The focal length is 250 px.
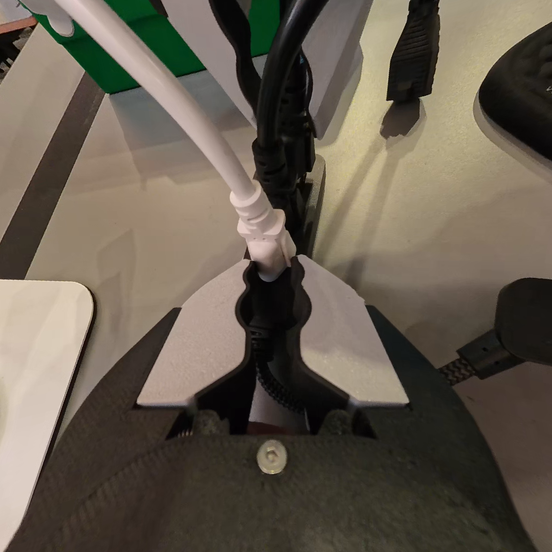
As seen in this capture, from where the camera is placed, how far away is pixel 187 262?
0.188 m

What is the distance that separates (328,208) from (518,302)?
0.117 meters

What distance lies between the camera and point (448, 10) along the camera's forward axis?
23.7cm

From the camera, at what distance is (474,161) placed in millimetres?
176

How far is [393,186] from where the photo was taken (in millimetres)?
180

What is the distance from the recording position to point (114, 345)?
0.569ft

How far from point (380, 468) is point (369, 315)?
0.049 metres

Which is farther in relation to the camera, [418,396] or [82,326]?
[82,326]

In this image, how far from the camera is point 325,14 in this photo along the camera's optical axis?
83 mm

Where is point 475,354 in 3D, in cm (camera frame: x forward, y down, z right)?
(10.8, 3.4, 8.7)

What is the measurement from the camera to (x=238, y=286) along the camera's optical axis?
0.103m

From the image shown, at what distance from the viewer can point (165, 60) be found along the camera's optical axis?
258mm

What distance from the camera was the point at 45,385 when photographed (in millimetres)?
167

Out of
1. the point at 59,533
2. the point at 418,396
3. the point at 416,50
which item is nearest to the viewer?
the point at 59,533

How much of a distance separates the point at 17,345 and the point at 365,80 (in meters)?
0.352

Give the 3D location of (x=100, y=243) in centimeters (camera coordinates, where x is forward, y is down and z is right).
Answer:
(21.1, -2.7, -14.8)

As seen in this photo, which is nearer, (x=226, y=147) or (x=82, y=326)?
(x=226, y=147)

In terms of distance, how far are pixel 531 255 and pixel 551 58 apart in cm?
14.0

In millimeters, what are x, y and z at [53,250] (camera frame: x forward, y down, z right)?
(217, -22, -194)

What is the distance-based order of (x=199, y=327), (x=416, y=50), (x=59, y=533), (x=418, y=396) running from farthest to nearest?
(x=416, y=50), (x=199, y=327), (x=418, y=396), (x=59, y=533)

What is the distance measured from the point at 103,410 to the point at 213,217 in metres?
0.161

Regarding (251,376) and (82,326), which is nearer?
(251,376)

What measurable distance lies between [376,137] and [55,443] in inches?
12.23
